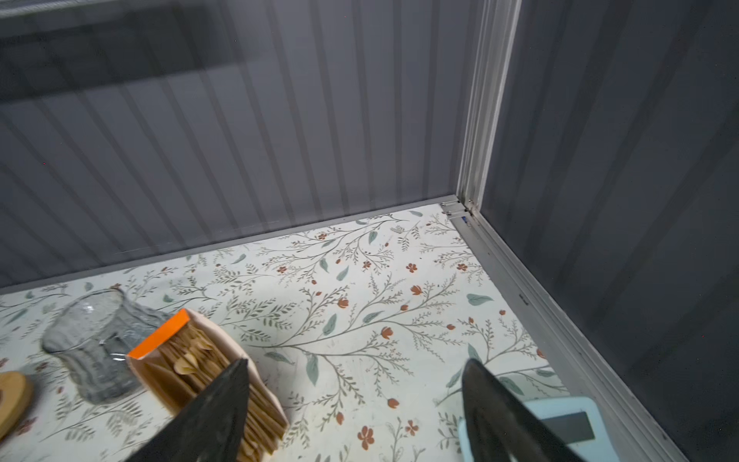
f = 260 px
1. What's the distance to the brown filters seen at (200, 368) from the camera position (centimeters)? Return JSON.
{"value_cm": 23.0}
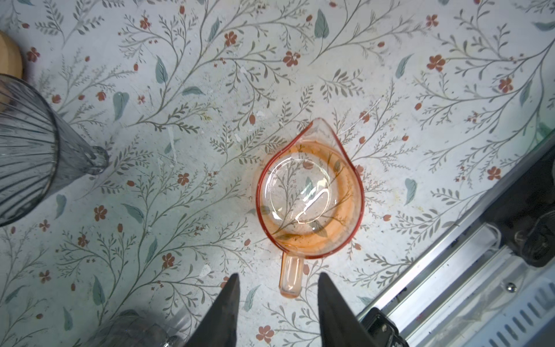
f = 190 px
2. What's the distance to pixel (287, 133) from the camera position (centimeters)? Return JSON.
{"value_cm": 22.3}
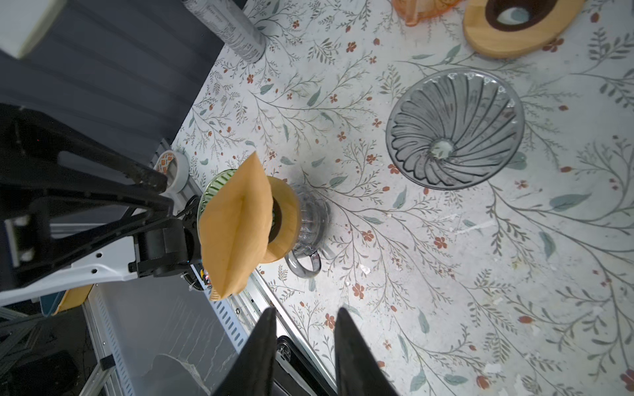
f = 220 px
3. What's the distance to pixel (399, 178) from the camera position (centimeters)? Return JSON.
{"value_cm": 30.5}
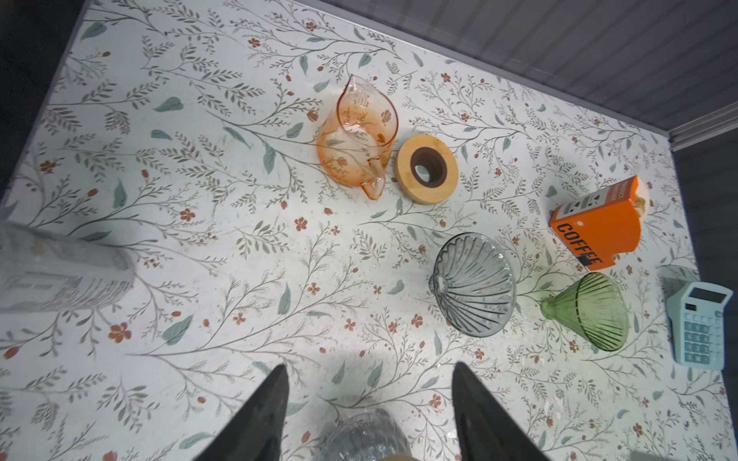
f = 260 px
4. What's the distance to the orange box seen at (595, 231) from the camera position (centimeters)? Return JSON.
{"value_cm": 40.9}
